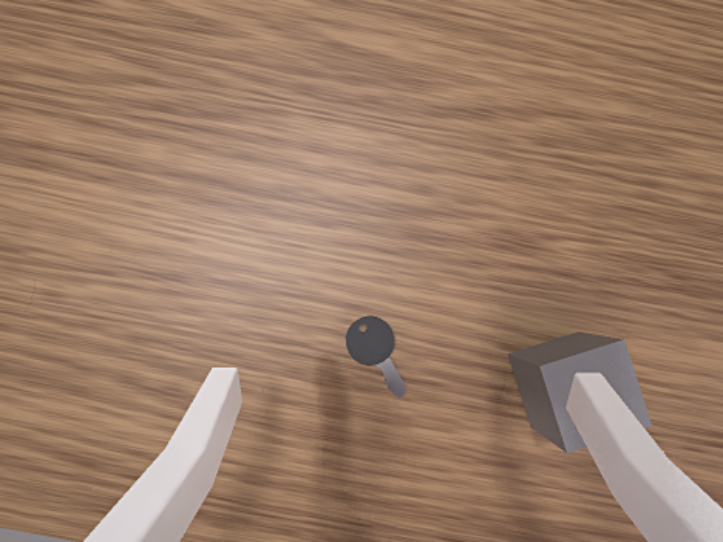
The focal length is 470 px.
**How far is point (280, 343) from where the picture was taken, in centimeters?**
About 21.5cm.

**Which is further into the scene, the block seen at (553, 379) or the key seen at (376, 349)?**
The key is farther.

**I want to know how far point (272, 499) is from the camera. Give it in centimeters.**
I'd say 21.2cm.

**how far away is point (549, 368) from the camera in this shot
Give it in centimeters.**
Point (549, 368) sits about 18.4cm away.

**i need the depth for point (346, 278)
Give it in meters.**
Roughly 0.218m from the viewpoint.

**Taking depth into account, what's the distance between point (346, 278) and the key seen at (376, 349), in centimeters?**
Around 3.5cm.

